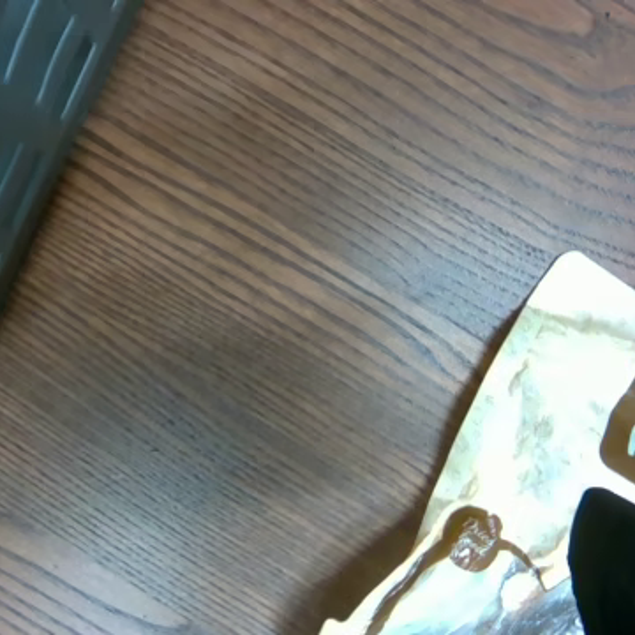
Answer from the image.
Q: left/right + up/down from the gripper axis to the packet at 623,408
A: 12.9 centimetres to the right; 4.4 centimetres down
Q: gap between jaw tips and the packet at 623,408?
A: 16.7 centimetres
